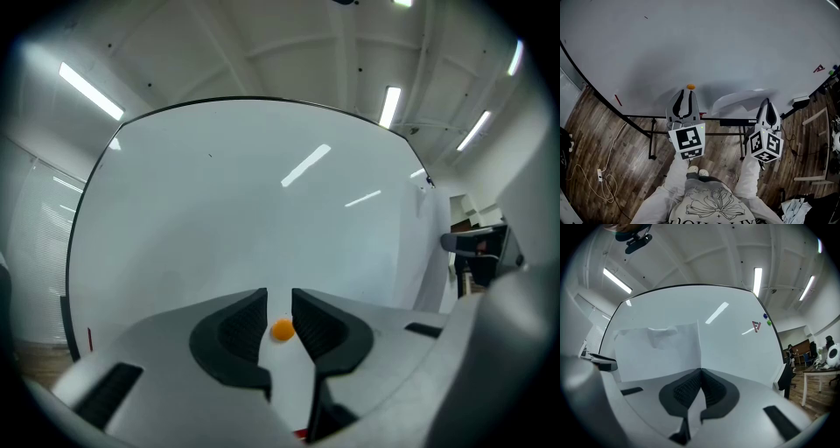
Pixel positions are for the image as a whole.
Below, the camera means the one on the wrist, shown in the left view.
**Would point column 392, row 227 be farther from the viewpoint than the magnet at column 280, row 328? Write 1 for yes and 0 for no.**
1

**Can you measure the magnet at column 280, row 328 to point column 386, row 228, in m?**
~0.267 metres

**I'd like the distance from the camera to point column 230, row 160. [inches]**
~8.8 inches

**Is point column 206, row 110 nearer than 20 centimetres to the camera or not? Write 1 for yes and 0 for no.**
0

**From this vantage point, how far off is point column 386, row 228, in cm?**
~23.0 centimetres

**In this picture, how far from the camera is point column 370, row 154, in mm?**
~305 millimetres

